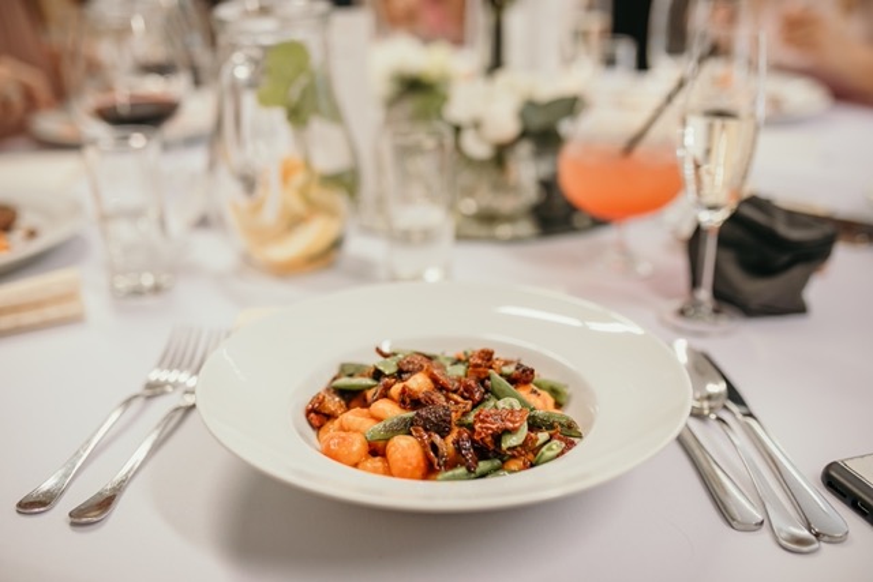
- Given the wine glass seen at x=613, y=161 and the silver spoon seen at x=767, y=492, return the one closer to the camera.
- The silver spoon
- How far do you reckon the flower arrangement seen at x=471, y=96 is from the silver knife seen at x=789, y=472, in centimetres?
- 51.8 centimetres
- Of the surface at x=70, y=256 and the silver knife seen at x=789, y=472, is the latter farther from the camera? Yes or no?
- No
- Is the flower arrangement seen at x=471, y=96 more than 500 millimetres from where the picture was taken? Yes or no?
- Yes
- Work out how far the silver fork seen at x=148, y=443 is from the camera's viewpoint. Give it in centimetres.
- 73.9 centimetres
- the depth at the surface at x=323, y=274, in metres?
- 1.022 metres
